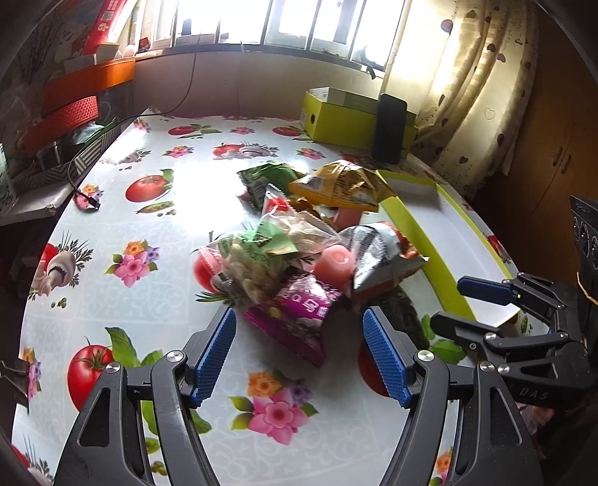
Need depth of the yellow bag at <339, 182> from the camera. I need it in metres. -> 0.218 metres.
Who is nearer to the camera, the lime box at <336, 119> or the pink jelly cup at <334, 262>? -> The pink jelly cup.
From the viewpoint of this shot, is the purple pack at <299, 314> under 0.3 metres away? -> Yes.
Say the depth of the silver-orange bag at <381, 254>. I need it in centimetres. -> 17.0 centimetres.
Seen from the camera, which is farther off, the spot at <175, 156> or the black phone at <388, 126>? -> The black phone at <388, 126>.
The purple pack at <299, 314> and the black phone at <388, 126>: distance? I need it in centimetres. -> 47.5 centimetres.
